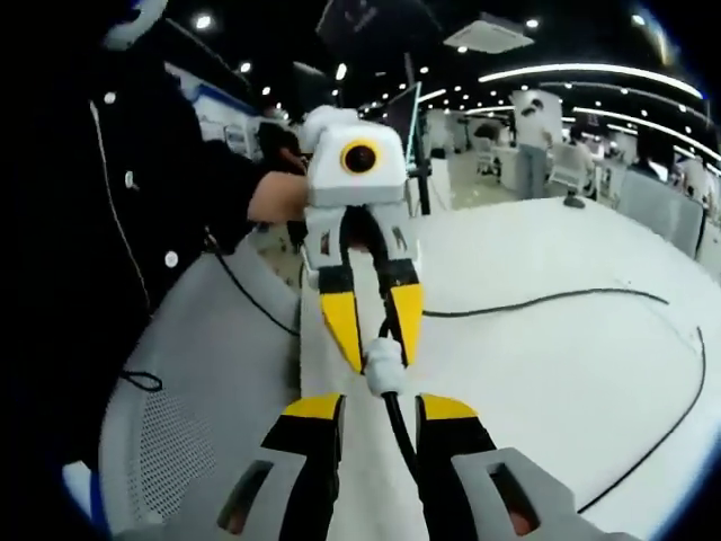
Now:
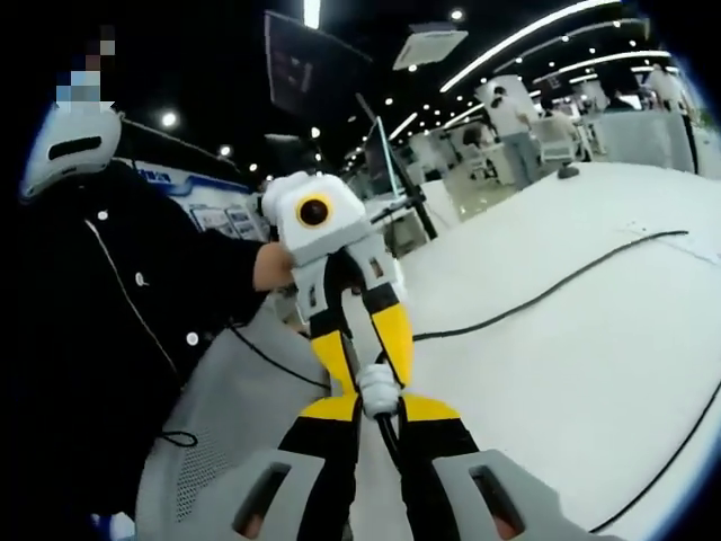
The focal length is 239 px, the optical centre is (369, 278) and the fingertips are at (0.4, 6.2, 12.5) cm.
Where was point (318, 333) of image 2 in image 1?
[329, 288]
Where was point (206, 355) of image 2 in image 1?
[183, 278]
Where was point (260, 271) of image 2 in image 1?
[260, 200]
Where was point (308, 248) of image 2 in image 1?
[334, 193]
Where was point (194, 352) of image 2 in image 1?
[170, 273]
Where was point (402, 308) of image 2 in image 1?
[421, 289]
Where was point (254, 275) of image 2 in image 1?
[250, 203]
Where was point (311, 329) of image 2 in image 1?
[319, 281]
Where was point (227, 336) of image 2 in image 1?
[208, 261]
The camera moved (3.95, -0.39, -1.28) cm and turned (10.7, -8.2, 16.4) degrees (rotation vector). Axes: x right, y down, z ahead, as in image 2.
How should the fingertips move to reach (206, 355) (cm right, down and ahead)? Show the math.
Same point in image 1: (183, 278)
Lens distortion: large, but it mostly cancels out here
Corrected for the turn = (183, 278) rotated by (-10.7, 8.2, -16.4) degrees = (240, 366)
Shift in x = 240 - 206 = 34 px
Pixels from centre = 240 - 369 = -129 px
Depth = (focal length * move right - pixels from centre * move ahead) / shift = (239 * 3.95 - (-129) * (-1.28)) / 34 = (944.05 - 165.12) / 34 = 778.93 / 34 = 22.9 cm
Right of the camera: about -19.6 cm
Down from the camera: about 9.3 cm
Offset = (right, down, depth) - fingertips = (-19.6, 9.3, 22.9) - (0.4, 6.2, 12.5) = (-20.0, 3.1, 10.4) cm
Would the fingertips close on that exact spot? no
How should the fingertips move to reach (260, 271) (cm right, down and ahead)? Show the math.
Same point in image 1: (260, 200)
Lens distortion: too large to triangulate
Estimated depth: about 31.1 cm
Right of the camera: about -15.2 cm
Down from the camera: about -1.1 cm
Offset = (right, down, depth) - fingertips = (-15.2, -1.1, 31.1) - (0.4, 6.2, 12.5) = (-15.6, -7.3, 18.6) cm
Would the fingertips close on that exact spot? no
